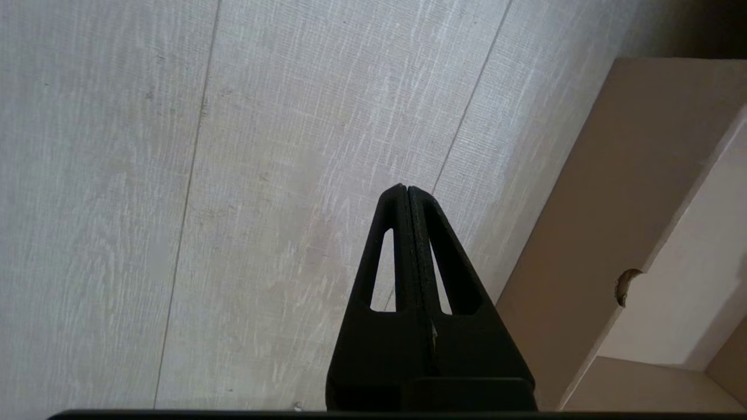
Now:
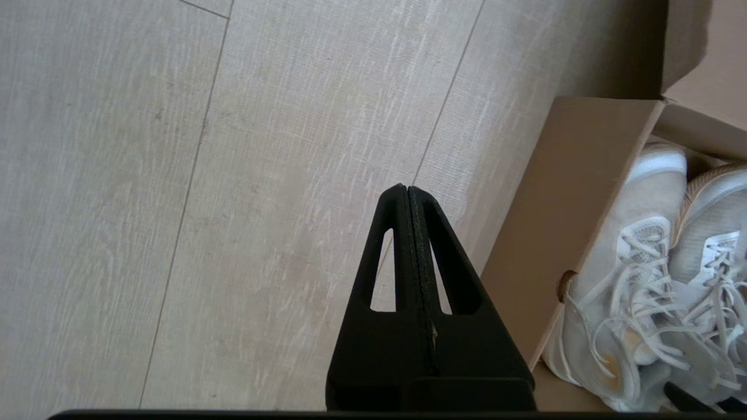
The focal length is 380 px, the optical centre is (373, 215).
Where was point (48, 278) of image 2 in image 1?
[47, 276]
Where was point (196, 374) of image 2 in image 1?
[211, 369]
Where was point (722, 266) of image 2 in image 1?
out of view
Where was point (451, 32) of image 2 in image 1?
out of view
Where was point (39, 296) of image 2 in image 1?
[39, 294]
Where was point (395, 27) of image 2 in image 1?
out of view
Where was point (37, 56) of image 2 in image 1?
[0, 27]
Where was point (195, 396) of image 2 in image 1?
[211, 390]
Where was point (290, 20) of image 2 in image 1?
out of view
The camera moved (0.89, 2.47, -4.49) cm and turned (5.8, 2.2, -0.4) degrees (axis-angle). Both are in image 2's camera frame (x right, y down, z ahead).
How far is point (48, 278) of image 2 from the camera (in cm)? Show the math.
Same point in image 1: (47, 276)
Lens distortion: small
With the camera's turn undone = (47, 276) rotated by (-5.8, -2.2, 0.4) degrees = (13, 317)
Shift in y = 317 - 278 = 39 px
Pixels from centre = 317 - 215 = 102 px
Depth = (focal length * move down - pixels from centre * move ahead) / shift = (380 * 2.47 - 102 * (-4.49)) / 39 = (938.6 - (-457.98)) / 39 = 1396.58 / 39 = 35.8 cm
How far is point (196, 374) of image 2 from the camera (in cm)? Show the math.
Same point in image 1: (211, 369)
Lens distortion: small
With the camera's turn undone = (211, 369) rotated by (-5.8, -2.2, 0.4) degrees = (184, 418)
Shift in y = 418 - 374 = 44 px
Pixels from centre = 418 - 215 = 203 px
Depth = (focal length * move down - pixels from centre * move ahead) / shift = (380 * 2.47 - 203 * (-4.49)) / 44 = (938.6 - (-911.47)) / 44 = 1850.07 / 44 = 42.0 cm
